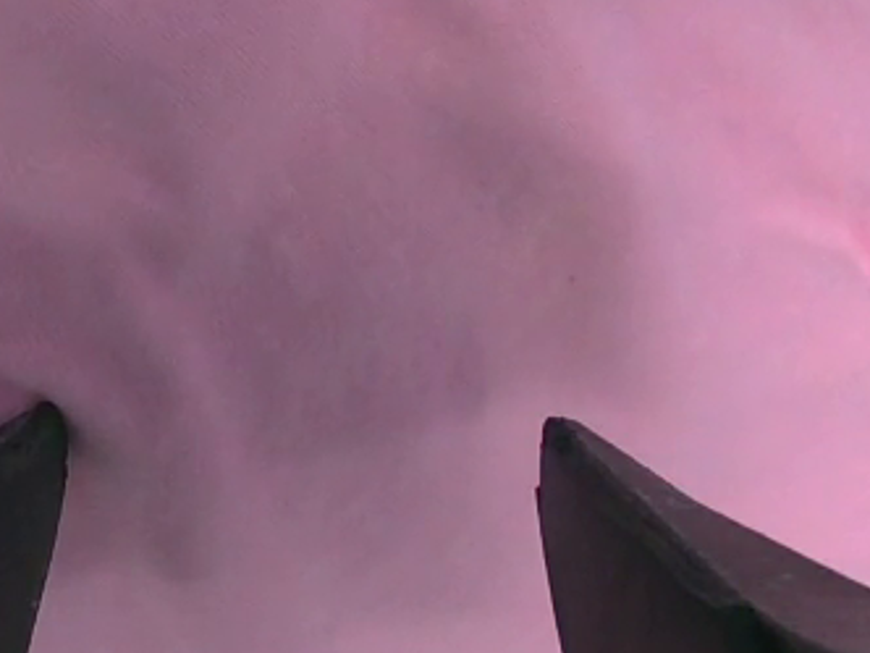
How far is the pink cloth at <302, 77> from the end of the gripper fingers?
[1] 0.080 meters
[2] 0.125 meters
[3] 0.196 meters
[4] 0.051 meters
[4] 0.051 meters

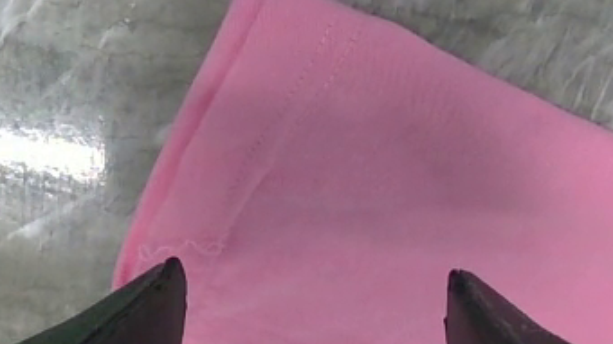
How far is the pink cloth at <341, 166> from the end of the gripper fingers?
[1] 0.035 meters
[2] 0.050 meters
[2] 0.050 meters

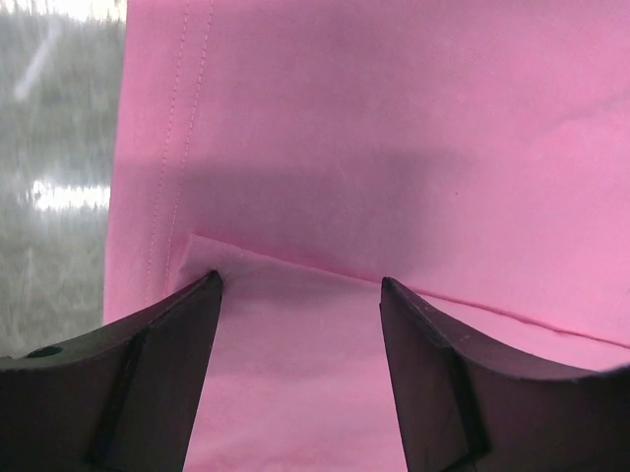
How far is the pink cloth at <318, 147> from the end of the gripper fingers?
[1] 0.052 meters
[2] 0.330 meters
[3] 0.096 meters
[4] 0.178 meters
[1] 0.052 meters

